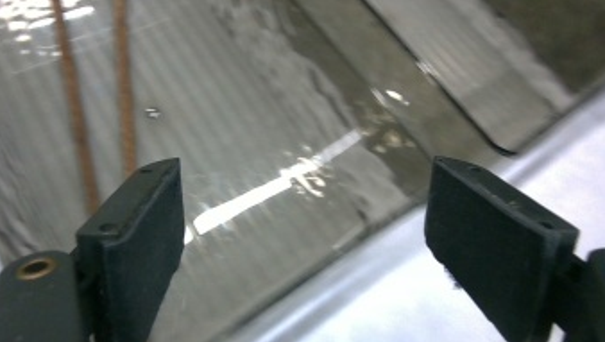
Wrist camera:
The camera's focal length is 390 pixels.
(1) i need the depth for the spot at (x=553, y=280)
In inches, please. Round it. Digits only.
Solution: 3
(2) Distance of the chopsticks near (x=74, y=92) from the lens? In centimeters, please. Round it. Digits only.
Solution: 22
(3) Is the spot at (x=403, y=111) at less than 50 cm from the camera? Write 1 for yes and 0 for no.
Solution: 1
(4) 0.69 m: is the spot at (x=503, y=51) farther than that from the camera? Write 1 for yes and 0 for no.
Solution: 0
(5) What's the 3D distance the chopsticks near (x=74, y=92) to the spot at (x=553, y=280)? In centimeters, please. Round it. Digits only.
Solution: 24
